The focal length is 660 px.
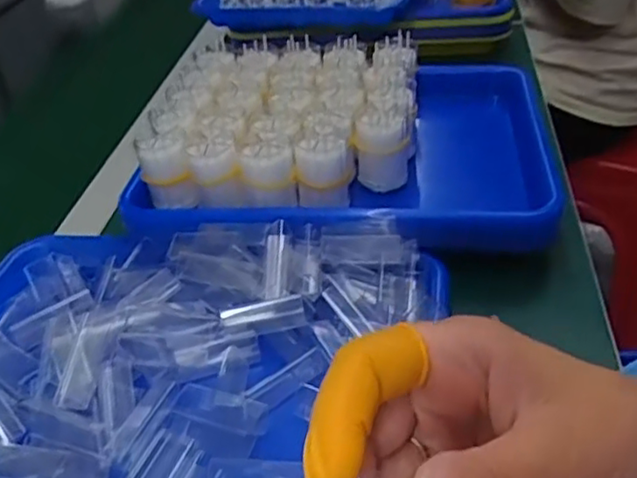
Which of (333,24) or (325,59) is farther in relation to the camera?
(333,24)

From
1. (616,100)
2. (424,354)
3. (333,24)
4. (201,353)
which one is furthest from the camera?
(616,100)

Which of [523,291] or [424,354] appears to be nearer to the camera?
[424,354]

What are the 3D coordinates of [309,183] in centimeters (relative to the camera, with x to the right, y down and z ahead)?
(-0.7, -4.1, 48.9)

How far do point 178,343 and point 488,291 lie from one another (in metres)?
0.218

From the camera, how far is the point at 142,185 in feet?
1.706

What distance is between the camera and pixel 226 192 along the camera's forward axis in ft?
1.645

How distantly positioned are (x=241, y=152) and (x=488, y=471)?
350 millimetres

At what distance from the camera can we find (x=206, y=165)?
487mm

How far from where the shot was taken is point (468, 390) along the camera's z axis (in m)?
0.201

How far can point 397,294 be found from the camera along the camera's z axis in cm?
47.1

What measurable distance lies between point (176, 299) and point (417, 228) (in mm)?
175

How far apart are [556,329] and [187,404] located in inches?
10.36

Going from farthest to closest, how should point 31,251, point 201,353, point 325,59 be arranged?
point 325,59 → point 31,251 → point 201,353

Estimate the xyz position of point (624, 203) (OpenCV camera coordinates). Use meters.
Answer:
(0.519, -0.060, 1.113)

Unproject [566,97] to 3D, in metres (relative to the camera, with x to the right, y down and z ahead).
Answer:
(0.411, -0.234, 1.088)

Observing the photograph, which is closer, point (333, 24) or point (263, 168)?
point (263, 168)

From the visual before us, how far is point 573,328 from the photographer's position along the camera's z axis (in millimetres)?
468

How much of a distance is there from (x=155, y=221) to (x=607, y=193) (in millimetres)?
873

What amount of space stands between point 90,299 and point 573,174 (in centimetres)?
88.0

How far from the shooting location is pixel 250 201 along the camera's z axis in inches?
19.69

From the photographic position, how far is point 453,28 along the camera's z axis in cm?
76.2

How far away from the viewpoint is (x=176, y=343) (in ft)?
1.396
